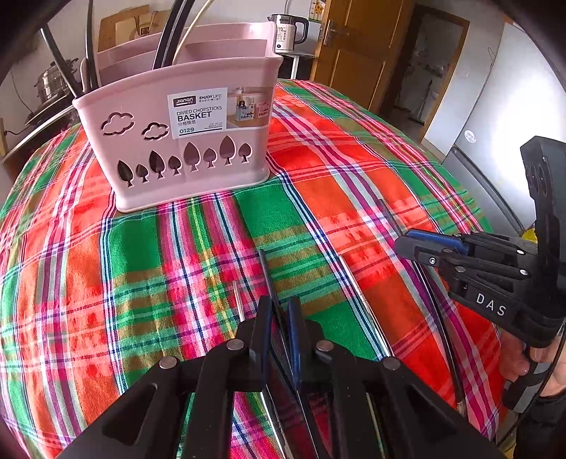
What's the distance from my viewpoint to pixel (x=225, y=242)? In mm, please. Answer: 147 mm
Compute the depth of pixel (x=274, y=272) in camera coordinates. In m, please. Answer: 0.141 m
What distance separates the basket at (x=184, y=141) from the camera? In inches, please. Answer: 5.2 in
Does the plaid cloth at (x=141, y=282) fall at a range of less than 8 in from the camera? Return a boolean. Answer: True
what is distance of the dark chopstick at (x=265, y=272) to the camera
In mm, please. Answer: 141 mm
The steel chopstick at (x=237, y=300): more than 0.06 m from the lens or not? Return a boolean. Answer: True
